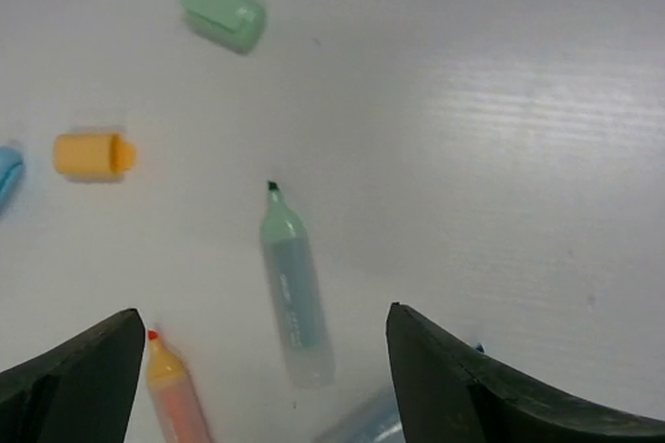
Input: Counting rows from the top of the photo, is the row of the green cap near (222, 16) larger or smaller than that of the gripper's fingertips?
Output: smaller
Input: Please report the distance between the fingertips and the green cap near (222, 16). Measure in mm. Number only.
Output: 182
